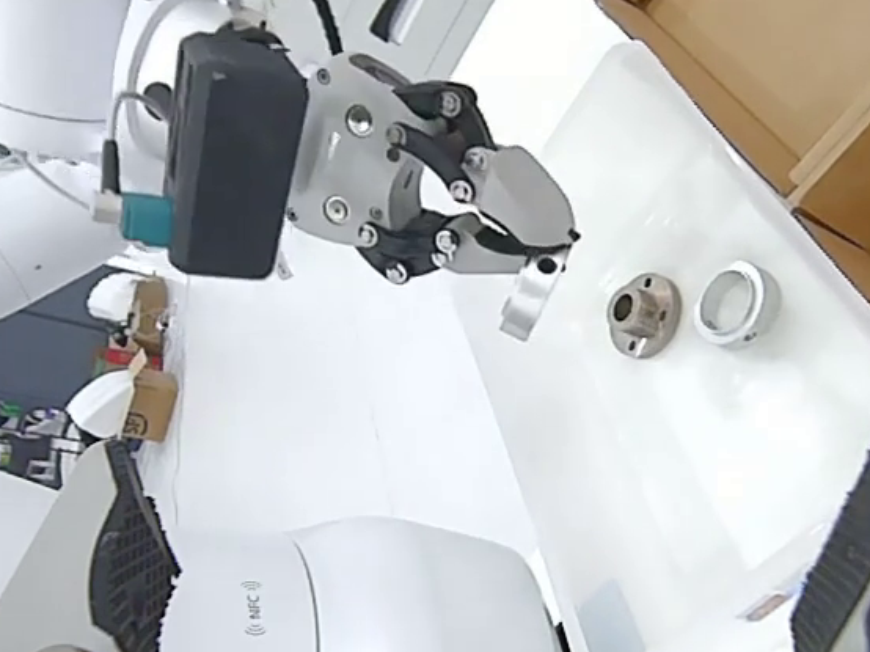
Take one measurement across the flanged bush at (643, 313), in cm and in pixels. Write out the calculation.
True size ≈ 5.3 cm
Endpoints: (643, 274), (643, 357)
Size in the image = 357 - 274 = 83 px
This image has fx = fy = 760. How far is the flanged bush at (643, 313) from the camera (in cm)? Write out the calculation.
Distance = focal length * true size / size in the image = 760 * 5.3 / 83 = 48.5 cm
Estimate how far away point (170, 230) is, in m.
0.230
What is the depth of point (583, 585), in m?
0.380
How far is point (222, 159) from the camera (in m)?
0.216
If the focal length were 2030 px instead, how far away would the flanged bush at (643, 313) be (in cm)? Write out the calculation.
Distance = focal length * true size / size in the image = 2030 * 5.3 / 83 = 129.6 cm
